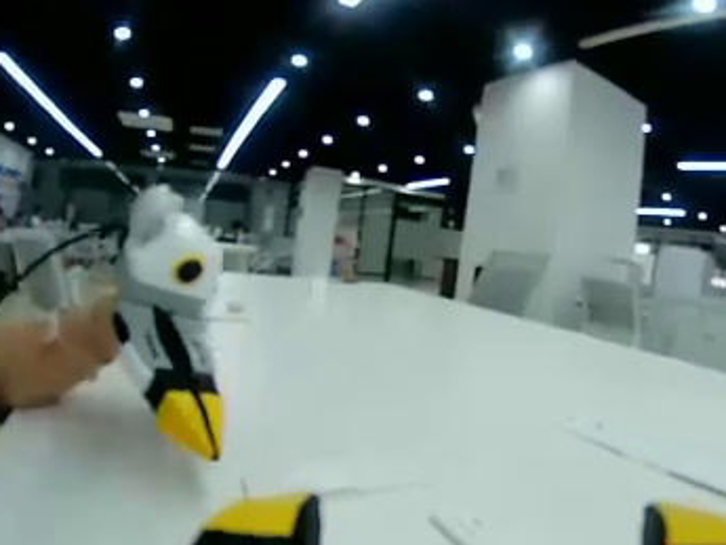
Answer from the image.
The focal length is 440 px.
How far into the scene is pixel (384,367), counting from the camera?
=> Roughly 641 mm from the viewpoint.
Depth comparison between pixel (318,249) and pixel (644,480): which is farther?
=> Pixel (318,249) is further away.
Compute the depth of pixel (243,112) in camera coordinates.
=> Estimated at 5137 mm.
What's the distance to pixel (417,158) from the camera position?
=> It's about 5408 mm away.
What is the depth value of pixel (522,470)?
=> Looks like 331 mm.
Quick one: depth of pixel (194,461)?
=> It's roughly 304 mm from the lens.
